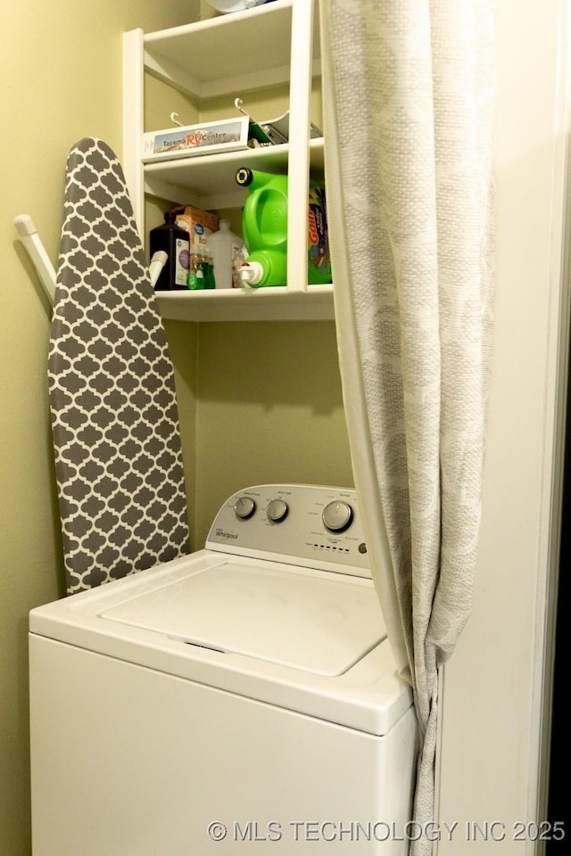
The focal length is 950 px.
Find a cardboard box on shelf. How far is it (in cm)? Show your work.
Location: (197, 226)
Endpoints: (188, 205), (205, 250)
Apparent size = √((205 - 188)² + (250 - 205)²) = 48 px
Actual size ≈ 11.9 cm
Depth = focal length · actual size / apparent size = 950 · 11.9 / 48 = 235.5 cm
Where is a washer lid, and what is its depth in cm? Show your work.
Location: (264, 614)
Endpoints: (106, 609), (384, 628)
Apparent size = √((384 - 106)² + (628 - 609)²) = 279 px
Actual size ≈ 55.4 cm
Depth = focal length · actual size / apparent size = 950 · 55.4 / 279 = 188.6 cm
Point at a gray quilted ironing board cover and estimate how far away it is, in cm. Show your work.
Location: (112, 388)
Endpoints: (91, 138), (123, 573)
Apparent size = √((123 - 91)² + (573 - 138)²) = 436 px
Actual size ≈ 97.9 cm
Depth = focal length · actual size / apparent size = 950 · 97.9 / 436 = 213.3 cm
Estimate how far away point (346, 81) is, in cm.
137.6
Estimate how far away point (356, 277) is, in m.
1.44
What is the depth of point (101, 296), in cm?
212.5
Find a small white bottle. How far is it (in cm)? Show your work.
Location: (224, 254)
Endpoints: (223, 218), (224, 287)
Apparent size = √((224 - 223)² + (287 - 218)²) = 69 px
Actual size ≈ 17.3 cm
Depth = focal length · actual size / apparent size = 950 · 17.3 / 69 = 238.2 cm
